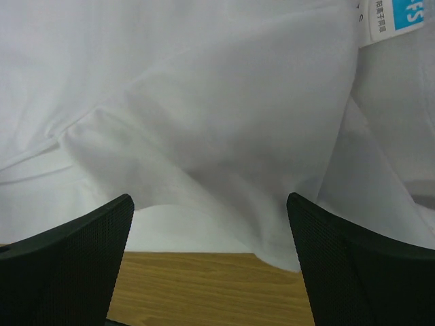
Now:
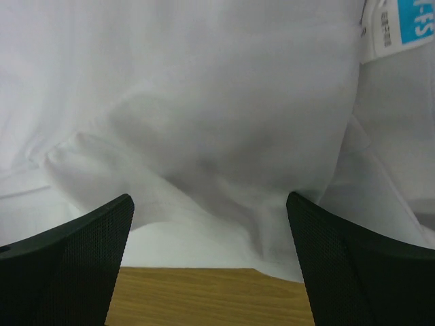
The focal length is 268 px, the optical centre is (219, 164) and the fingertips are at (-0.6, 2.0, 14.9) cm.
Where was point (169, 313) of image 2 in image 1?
[168, 303]
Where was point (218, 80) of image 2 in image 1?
[231, 62]
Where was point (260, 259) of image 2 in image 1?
[261, 250]
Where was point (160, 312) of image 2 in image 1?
[159, 302]
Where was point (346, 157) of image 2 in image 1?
[344, 138]
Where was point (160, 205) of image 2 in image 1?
[170, 187]
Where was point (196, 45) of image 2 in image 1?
[212, 30]
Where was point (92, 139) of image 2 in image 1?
[109, 117]
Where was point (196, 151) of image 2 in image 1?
[206, 135]
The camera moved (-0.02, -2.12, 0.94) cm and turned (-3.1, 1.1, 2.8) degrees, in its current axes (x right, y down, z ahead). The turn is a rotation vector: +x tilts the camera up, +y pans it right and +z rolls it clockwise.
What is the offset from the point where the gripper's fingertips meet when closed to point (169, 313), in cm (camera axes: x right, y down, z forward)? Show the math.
Same point in image 1: (168, 303)
Lens distortion: small
Without the rotation = (168, 303) rotated by (3.1, -1.1, -2.8) degrees = (170, 288)
Disparity in y = 288 - 313 = -25 px
Pixels from centre = 288 - 164 = 124 px
Depth = (focal length * move down - pixels from centre * move ahead) / disparity = (268 * (-2.12) - 124 * 0.94) / (-25) = (-568.16 - 116.56) / (-25) = -684.72 / (-25) = 27.4 cm
Right of the camera ≈ -5.1 cm
Down from the camera ≈ 15.4 cm
Offset = (right, down, depth) - fingertips = (-5.1, 15.4, 27.4) - (-0.6, 2.0, 14.9) = (-4.5, 13.4, 12.5) cm
Between the fingers? no
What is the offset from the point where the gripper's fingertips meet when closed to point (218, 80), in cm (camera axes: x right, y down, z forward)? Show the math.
Same point in image 1: (231, 62)
Lens distortion: small
Without the rotation = (231, 62) rotated by (3.1, -1.1, -2.8) degrees = (221, 45)
Disparity in y = 45 - 80 = -35 px
Pixels from centre = 45 - 164 = -119 px
Depth = (focal length * move down - pixels from centre * move ahead) / disparity = (268 * (-2.12) - (-119) * 0.94) / (-35) = (-568.16 - (-111.86)) / (-35) = -456.3 / (-35) = 13.0 cm
Right of the camera = (x - centre x) * depth / focal length = (218 - 219) * 13.0 / 268 = 0.0 cm
Down from the camera = (y - centre y) * depth / focal length = (80 - 164) * 13.0 / 268 = -4.1 cm
Offset = (right, down, depth) - fingertips = (0.0, -4.1, 13.0) - (-0.6, 2.0, 14.9) = (0.6, -6.1, -1.9) cm
Between the fingers? no
